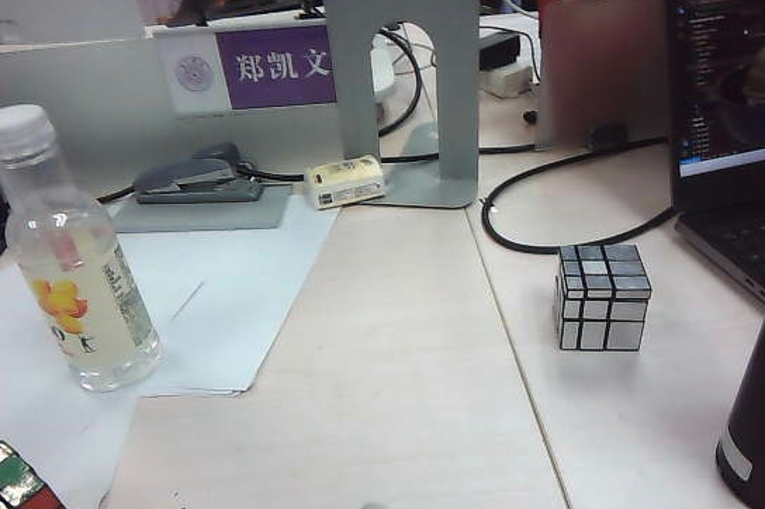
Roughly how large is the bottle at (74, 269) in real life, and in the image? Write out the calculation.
True size ≈ 20.3 cm
Endpoints: (8, 107), (121, 386)
Size in pixels = sqrt((121 - 8)^2 + (386 - 107)^2) = 301 px
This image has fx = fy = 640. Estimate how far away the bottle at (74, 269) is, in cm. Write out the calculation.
Depth = focal length * true size / size in pixels = 640 * 20.3 / 301 = 43.2 cm
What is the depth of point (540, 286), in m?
0.548
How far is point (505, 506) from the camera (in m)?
0.378
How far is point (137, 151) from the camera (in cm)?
71.1
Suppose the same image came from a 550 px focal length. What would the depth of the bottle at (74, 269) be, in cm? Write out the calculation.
Depth = focal length * true size / size in pixels = 550 * 20.3 / 301 = 37.1 cm
